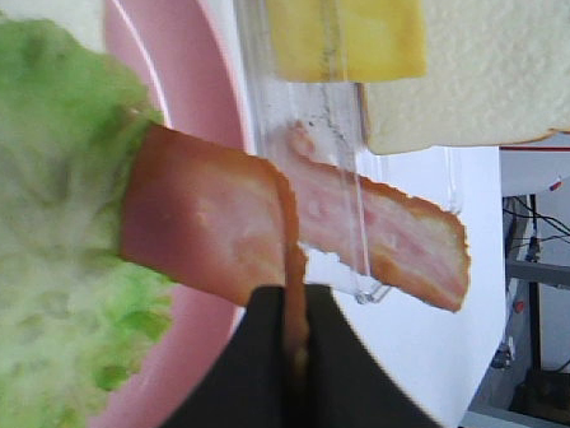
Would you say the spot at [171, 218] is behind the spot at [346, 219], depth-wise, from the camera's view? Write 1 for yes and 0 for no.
0
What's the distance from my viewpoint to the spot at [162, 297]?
20.2 centimeters
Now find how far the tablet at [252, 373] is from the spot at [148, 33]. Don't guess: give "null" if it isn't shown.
null
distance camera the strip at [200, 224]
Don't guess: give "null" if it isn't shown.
17.4 centimeters
